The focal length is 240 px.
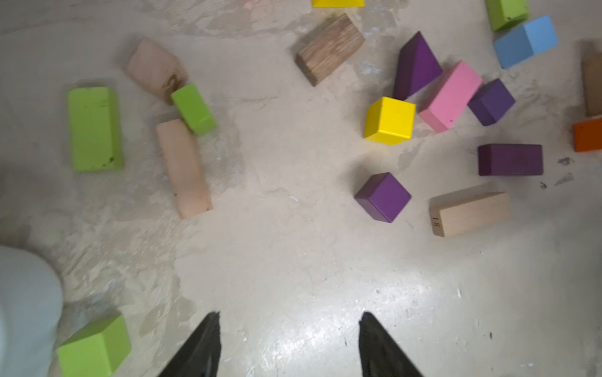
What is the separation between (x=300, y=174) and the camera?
224mm

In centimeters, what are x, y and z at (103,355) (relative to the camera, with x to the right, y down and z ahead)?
(-14.0, 11.0, 16.7)

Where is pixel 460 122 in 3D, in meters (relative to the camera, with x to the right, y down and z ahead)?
(0.162, -0.063, 0.254)

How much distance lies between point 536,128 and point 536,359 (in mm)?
223

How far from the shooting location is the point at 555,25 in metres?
0.28

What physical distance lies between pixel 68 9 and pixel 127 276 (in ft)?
0.71

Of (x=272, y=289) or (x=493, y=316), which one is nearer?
(x=272, y=289)

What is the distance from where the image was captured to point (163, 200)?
0.20m

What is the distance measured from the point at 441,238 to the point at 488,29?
0.21 m

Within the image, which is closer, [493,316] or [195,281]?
[195,281]

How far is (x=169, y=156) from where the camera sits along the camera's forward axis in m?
0.19

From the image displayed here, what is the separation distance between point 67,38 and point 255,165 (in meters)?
0.18

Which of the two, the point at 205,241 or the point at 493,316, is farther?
the point at 493,316

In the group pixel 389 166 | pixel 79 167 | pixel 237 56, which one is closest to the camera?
pixel 79 167

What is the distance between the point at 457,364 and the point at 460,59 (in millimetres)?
278

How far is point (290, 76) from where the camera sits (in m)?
0.22

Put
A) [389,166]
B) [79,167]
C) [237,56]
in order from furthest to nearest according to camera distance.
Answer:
[389,166] > [237,56] > [79,167]

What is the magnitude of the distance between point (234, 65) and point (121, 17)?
0.332 feet

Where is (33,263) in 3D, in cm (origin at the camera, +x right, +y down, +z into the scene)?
(-19.4, 5.1, 16.8)

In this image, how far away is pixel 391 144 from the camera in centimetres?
23.8

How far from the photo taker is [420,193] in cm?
24.4

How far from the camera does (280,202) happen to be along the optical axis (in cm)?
22.0

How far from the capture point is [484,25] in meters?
0.26
